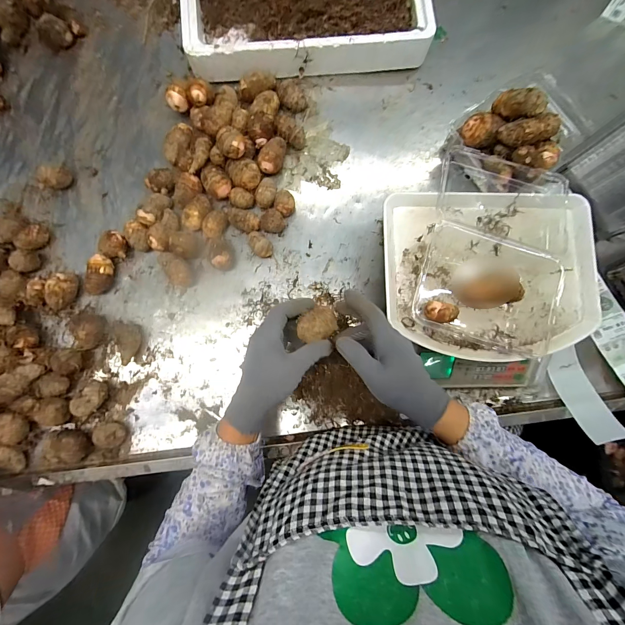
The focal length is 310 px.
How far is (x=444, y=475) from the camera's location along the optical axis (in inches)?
10.04

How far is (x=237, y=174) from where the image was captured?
1.734 feet

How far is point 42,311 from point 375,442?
58.2 cm

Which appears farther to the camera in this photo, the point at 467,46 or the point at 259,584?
the point at 467,46

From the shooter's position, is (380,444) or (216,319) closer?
(380,444)

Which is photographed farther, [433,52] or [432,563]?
[433,52]

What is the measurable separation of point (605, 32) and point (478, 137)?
1.673 feet

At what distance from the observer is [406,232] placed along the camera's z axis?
439 mm

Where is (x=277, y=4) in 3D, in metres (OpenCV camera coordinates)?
(-0.065, -0.569, 0.568)

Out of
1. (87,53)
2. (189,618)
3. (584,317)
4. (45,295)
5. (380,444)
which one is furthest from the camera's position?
(87,53)

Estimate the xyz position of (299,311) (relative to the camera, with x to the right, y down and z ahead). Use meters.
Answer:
(-0.015, -0.001, 0.360)

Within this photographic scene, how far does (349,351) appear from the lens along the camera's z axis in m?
0.344

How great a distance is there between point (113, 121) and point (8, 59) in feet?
0.805

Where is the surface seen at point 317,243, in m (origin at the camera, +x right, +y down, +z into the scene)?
(0.008, -0.125, 0.554)

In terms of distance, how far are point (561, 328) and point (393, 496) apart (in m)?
0.360

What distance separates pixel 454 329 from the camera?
0.425 metres

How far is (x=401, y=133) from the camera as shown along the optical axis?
0.593 meters

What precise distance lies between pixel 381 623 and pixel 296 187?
22.48 inches

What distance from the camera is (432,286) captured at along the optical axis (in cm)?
43.0

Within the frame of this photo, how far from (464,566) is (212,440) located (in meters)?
0.259

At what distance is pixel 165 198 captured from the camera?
0.537m

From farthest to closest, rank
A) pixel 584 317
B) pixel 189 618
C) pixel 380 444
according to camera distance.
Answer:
pixel 584 317 > pixel 380 444 > pixel 189 618

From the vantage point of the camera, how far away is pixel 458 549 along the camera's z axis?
0.670 ft
